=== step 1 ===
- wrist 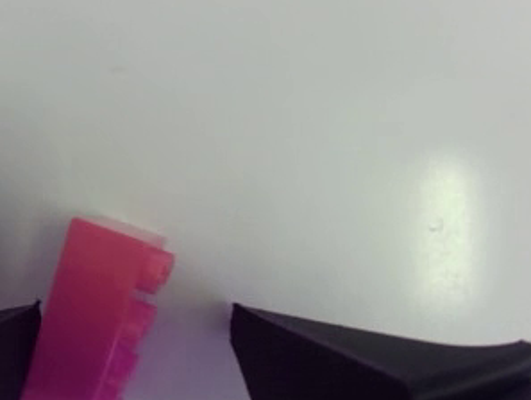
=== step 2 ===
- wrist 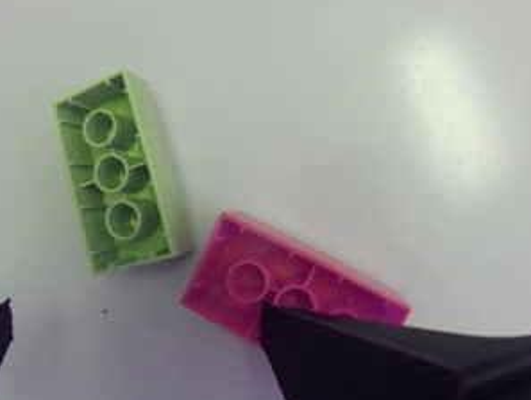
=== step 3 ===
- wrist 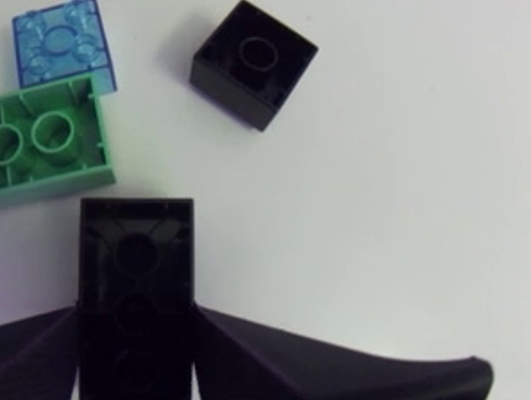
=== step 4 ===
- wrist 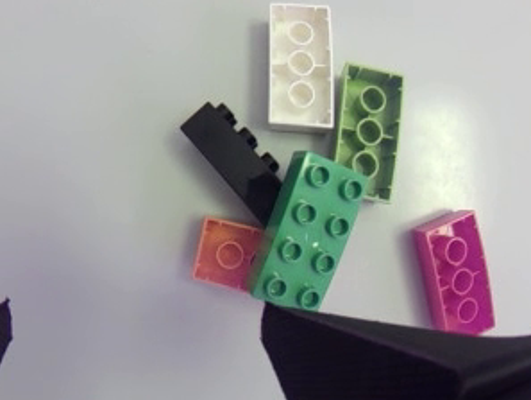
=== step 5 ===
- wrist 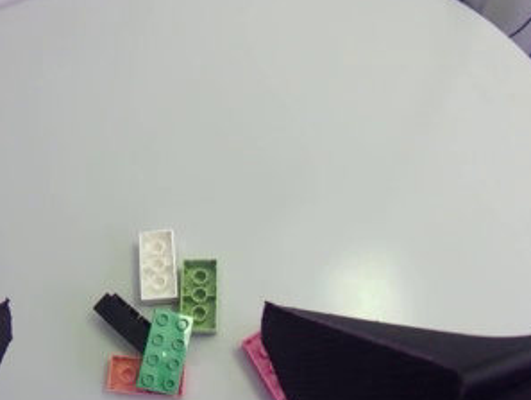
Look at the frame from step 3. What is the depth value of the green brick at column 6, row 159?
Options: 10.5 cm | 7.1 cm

10.5 cm

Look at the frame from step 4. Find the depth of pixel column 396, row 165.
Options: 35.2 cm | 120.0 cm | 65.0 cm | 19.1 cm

19.1 cm

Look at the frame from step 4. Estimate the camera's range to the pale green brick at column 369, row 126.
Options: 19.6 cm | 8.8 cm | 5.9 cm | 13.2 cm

19.6 cm

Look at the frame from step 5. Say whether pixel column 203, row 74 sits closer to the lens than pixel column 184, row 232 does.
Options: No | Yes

No

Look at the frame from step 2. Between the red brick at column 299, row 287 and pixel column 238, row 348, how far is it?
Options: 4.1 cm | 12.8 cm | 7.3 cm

4.1 cm

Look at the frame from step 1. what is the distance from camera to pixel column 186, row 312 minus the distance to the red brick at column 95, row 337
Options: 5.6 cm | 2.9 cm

2.9 cm

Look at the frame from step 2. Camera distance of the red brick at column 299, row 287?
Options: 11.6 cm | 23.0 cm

11.6 cm

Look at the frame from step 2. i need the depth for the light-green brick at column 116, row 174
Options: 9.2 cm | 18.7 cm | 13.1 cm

13.1 cm

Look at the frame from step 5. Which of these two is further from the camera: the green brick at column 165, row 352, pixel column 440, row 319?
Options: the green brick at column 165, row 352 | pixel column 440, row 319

pixel column 440, row 319

